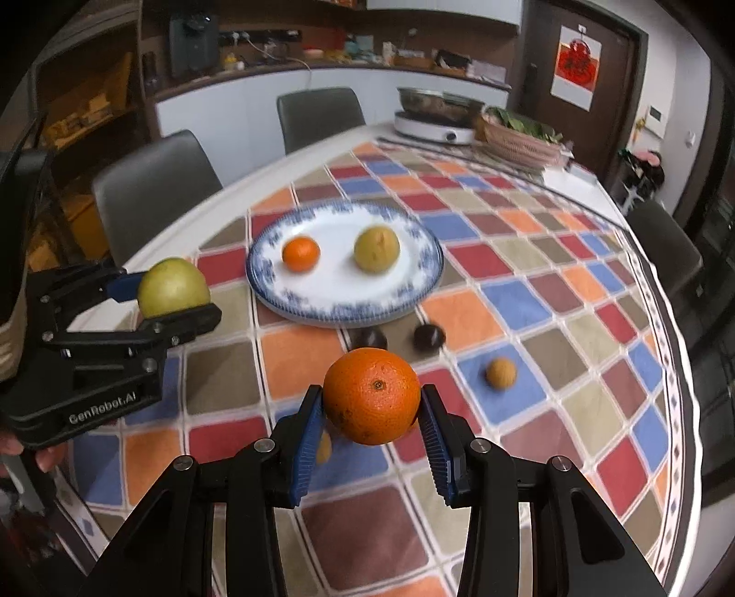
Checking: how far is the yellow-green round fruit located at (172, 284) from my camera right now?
12.7 cm
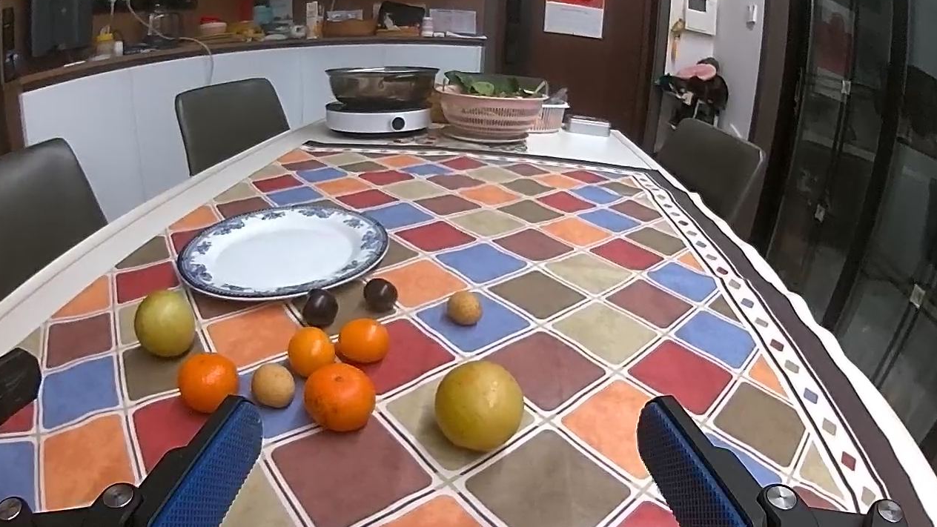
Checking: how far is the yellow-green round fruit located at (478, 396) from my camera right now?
23.0 cm
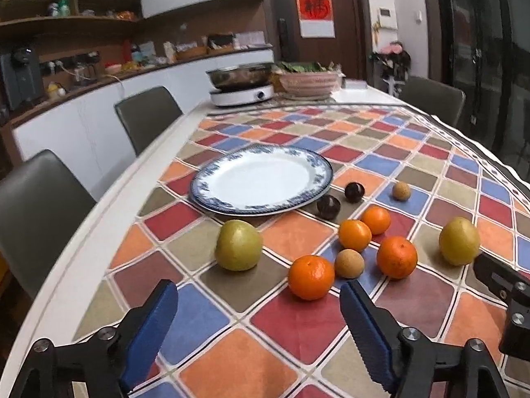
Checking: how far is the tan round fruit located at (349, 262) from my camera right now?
21.4 cm
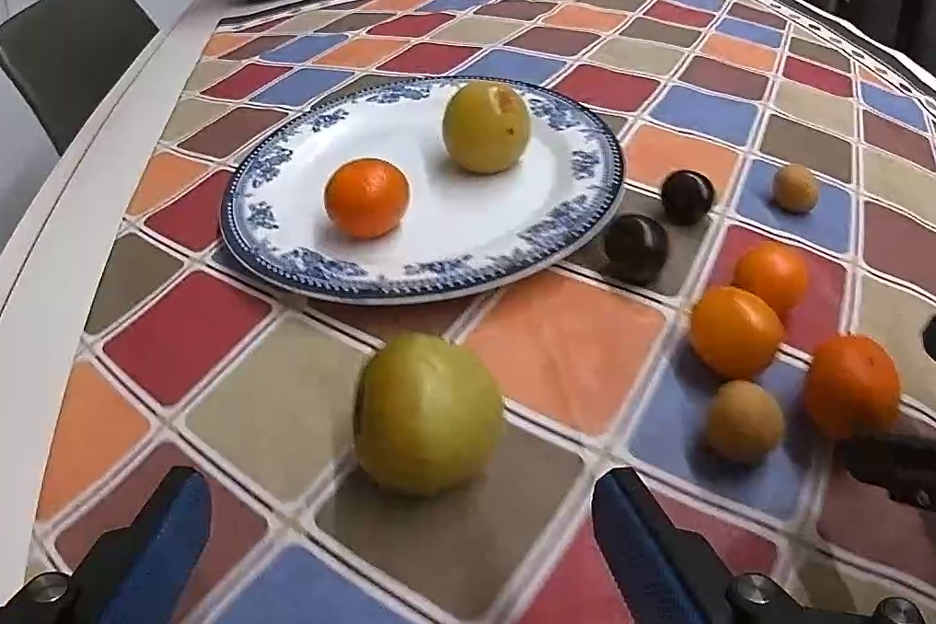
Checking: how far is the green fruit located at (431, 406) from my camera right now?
15.4 cm
